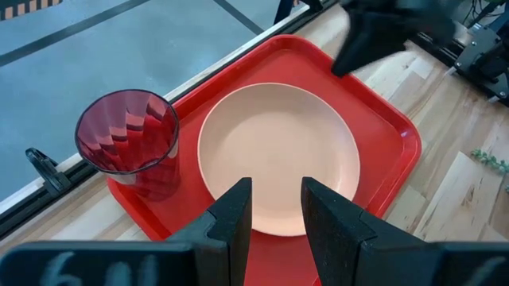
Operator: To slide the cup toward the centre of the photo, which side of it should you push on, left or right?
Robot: Left
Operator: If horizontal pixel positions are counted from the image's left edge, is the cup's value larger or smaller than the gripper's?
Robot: Smaller
